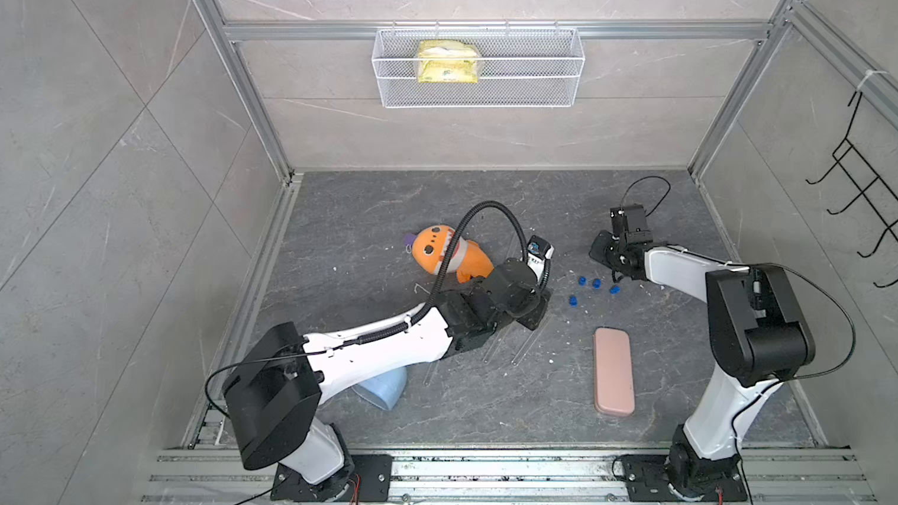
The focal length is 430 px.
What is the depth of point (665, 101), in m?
1.10
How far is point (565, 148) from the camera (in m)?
1.22
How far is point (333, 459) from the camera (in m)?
0.62
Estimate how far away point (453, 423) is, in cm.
81.7
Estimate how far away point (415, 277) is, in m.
1.02
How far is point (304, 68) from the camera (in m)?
1.03
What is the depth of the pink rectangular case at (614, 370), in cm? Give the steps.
Endpoints: (614, 328), (614, 412)
Real size ≈ 16.5 cm
Apparent size = 412 − 328 = 84 px
Distance = focal length × real size / apparent size = 430 × 16.5 / 84 = 84.5 cm
